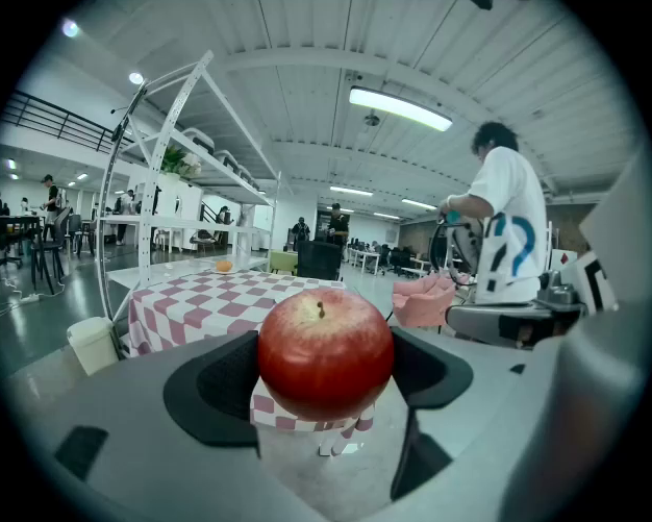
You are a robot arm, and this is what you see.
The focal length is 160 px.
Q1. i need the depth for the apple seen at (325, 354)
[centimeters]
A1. about 7.6 centimeters

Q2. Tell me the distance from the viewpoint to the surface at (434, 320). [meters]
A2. about 1.452 meters

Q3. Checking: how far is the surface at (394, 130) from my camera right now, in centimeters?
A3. about 198.2 centimeters

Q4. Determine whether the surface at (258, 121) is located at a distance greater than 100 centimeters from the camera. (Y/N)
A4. Y

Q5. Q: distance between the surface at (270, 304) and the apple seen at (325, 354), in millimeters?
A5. about 484 millimeters

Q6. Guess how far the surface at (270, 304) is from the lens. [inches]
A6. about 20.1 inches

